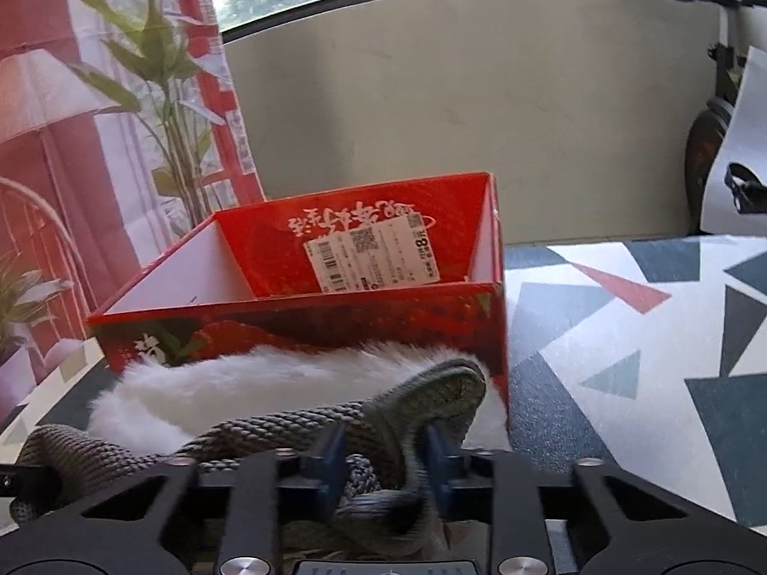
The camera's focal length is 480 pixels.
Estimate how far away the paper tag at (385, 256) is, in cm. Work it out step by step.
Real size ≈ 13.0 cm
Edges: (315, 274), (430, 245)
Size in pixels = √((430 - 315)² + (274 - 245)²) = 119 px
Distance = focal length · real size / size in pixels = 480 · 13.0 / 119 = 52.4 cm
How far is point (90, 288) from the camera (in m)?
0.618
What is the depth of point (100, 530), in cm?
5.9
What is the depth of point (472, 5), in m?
1.344
